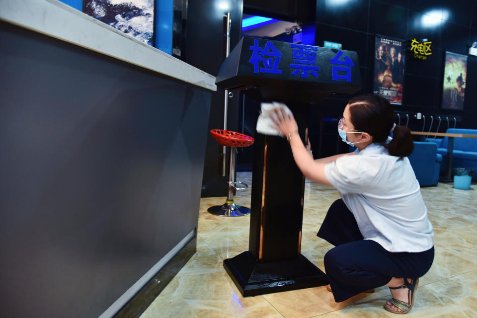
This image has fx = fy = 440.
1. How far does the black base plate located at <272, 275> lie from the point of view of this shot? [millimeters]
Around 2143 millimeters.
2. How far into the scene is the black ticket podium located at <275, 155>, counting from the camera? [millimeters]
Around 2117 millimeters.
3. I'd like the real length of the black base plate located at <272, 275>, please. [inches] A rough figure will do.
Around 20 inches.
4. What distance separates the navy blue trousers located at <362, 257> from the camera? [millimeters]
Around 1927 millimeters.
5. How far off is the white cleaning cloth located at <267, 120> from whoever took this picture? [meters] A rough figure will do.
Around 2.02 meters.
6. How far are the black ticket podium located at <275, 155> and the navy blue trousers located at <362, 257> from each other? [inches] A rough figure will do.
Around 24 inches.
